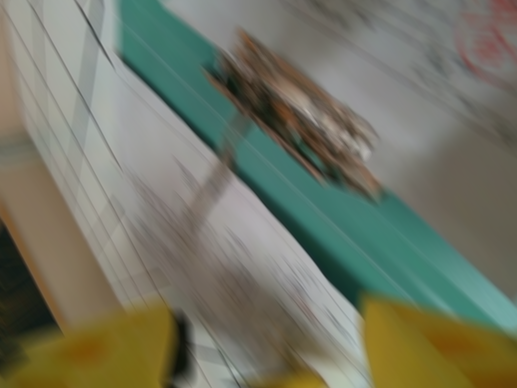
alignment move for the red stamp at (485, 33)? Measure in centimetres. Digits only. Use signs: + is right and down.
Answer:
[5.6, -7.4]
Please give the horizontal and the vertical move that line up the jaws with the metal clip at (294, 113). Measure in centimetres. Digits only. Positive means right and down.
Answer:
[1.3, -4.4]
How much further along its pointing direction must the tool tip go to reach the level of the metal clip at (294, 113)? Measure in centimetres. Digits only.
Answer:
7.0
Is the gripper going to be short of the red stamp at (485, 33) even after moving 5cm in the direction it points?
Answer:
no
